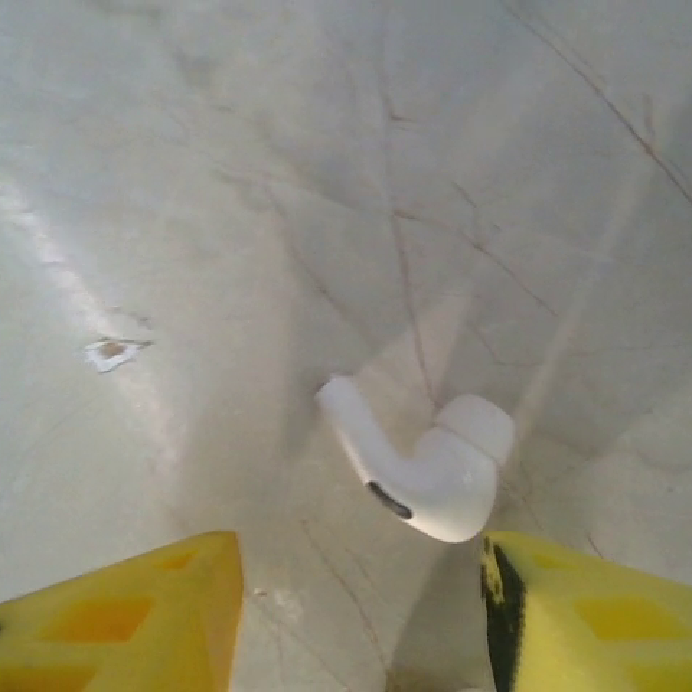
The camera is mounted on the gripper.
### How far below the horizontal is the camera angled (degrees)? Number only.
81

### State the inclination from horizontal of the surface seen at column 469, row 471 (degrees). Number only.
8

